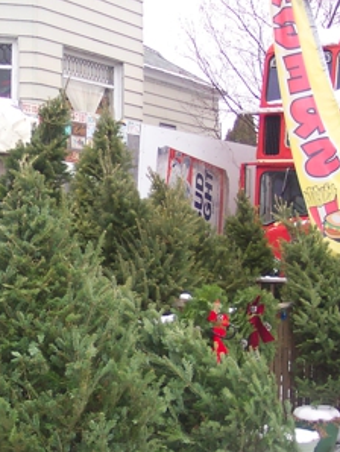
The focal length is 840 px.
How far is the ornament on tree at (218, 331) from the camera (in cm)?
521.5
